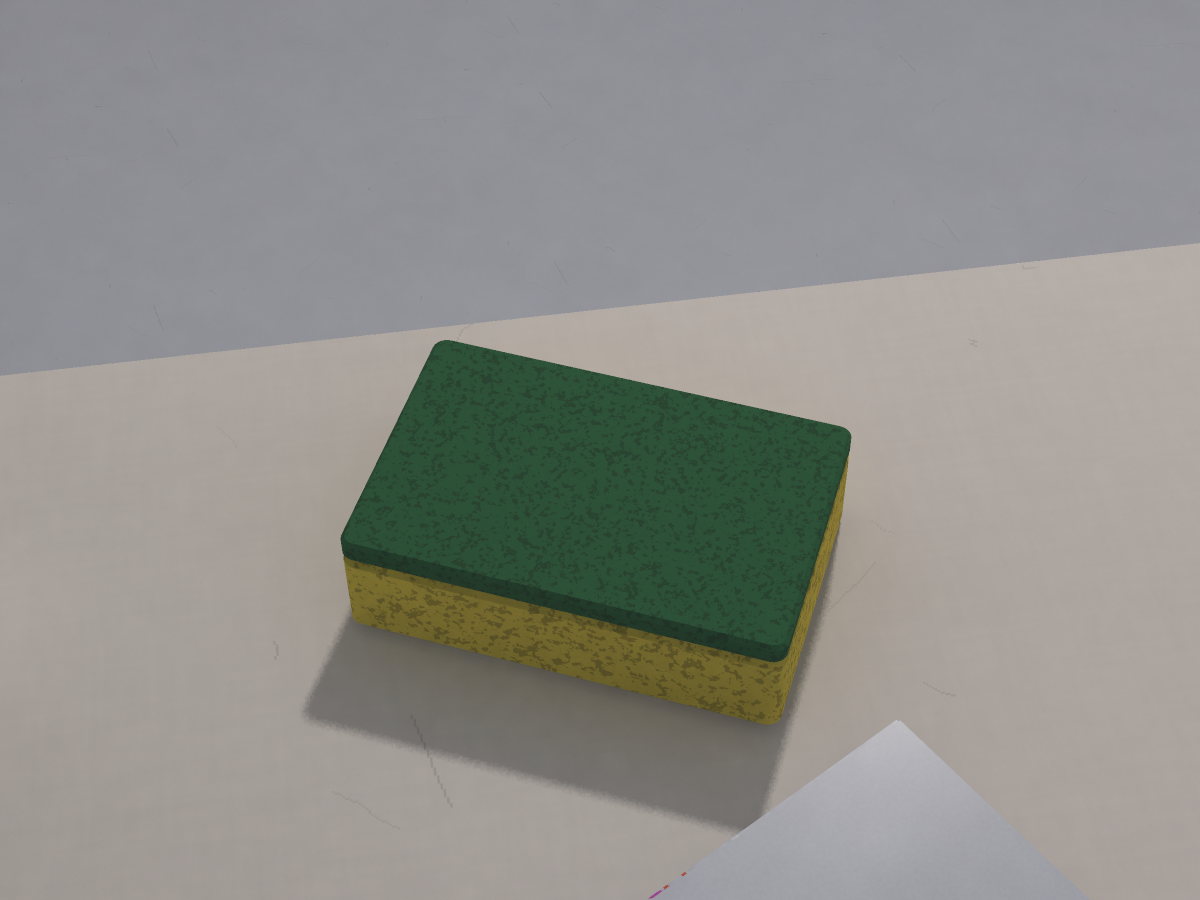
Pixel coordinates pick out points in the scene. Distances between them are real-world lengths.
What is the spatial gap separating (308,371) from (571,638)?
12.2 centimetres

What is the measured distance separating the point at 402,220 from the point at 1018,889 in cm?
117.7

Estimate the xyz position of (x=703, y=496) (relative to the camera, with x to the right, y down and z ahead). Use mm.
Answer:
(24, 11, 502)

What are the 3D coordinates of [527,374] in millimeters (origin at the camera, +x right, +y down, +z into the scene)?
(-18, -18, 527)

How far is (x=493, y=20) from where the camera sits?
5.683ft

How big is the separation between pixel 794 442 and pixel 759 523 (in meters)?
0.026

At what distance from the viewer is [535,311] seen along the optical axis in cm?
152.1

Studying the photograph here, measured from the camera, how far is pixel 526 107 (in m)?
1.663

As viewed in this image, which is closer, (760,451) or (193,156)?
(760,451)

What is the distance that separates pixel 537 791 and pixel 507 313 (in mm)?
1048

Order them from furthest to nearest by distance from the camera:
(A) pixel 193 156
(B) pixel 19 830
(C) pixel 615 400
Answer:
(A) pixel 193 156 > (C) pixel 615 400 > (B) pixel 19 830

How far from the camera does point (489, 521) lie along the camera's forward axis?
498 millimetres

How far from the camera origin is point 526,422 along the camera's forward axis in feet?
1.697

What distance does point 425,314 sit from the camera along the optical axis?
152.0 centimetres

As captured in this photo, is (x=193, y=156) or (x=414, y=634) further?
(x=193, y=156)

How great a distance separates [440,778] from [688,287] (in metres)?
1.067

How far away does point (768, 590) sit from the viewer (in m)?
0.484

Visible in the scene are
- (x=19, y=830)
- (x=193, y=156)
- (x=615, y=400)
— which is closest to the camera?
(x=19, y=830)

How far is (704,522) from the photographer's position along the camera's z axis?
0.497 metres

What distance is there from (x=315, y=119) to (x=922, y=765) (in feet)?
4.114

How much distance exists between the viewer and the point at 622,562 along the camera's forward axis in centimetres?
49.0

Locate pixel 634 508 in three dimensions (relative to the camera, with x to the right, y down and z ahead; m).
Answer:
(0.008, 0.013, 0.500)

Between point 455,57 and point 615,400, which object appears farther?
point 455,57
